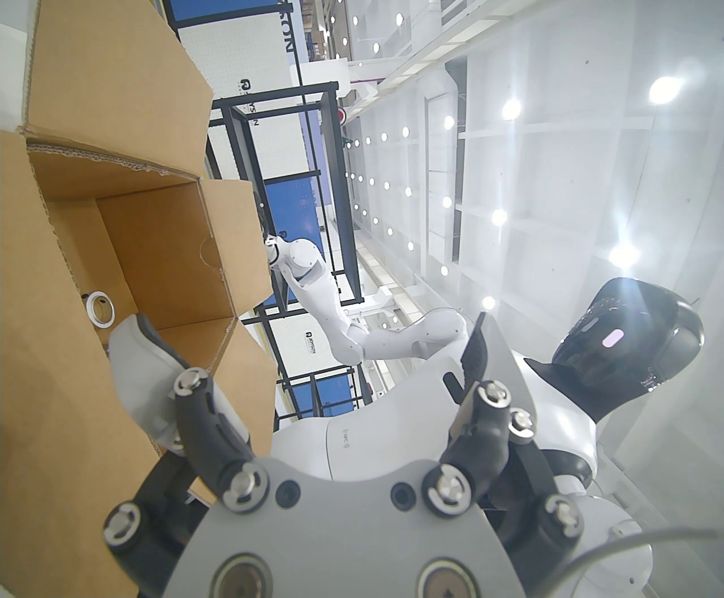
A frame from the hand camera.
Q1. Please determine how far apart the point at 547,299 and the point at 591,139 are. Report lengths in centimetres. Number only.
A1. 248.8

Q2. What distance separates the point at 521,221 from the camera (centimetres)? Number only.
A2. 474.7

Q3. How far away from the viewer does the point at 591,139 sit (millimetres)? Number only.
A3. 3575

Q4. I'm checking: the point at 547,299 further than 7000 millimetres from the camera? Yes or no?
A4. no

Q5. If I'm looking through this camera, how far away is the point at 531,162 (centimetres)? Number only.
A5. 434.8

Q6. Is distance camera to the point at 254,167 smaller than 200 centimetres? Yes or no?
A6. yes

